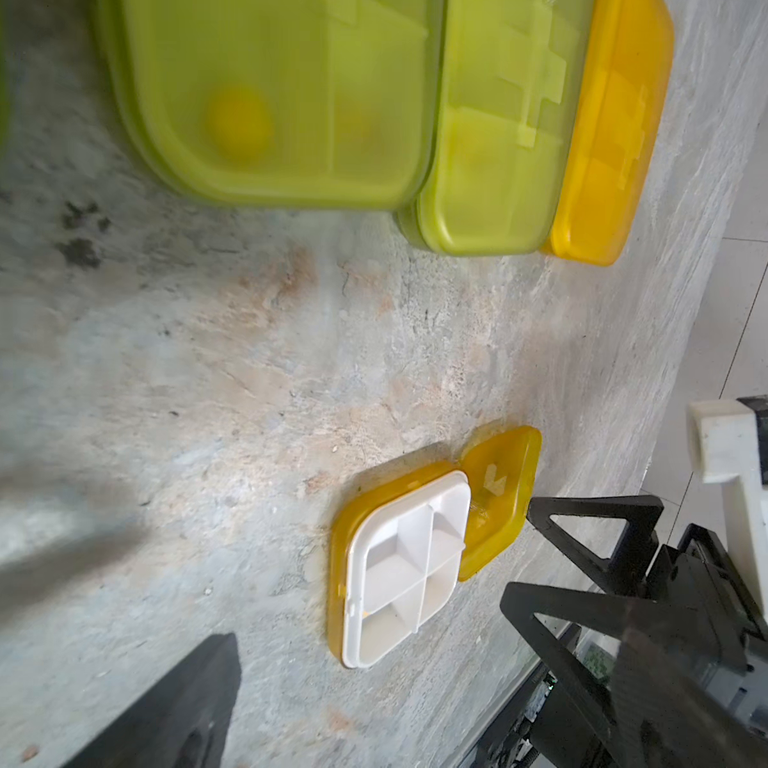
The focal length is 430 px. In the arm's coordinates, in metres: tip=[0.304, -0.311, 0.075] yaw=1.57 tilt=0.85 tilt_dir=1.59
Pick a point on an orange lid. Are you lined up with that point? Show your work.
Orange lid: at (628, 62)
Going straight down, the gripper lands at: (280, 524)
Gap right in the image ≈ 0.150 m
Gap up in the image ≈ 0.124 m
Image right, in the arm's axes = (cos(yaw), sin(yaw)) = (cos(1.57), sin(1.57)) = (0.001, 1.000)
Image up, in the arm's axes = (-sin(yaw), cos(yaw)) = (-1.000, 0.001)
Move = gap right * image right + gap up * image up = 0.150 * (0.001, 1.000) + 0.124 * (-1.000, 0.001) = (-0.124, 0.150) m
Target = tip + move = (0.304, -0.311) + (-0.124, 0.150) = (0.180, -0.161) m
Length of the move = sqrt((-0.124)^2 + 0.150^2) = 0.195 m
Lined up (within 0.02 m)? 0.195 >= 0.02, so no
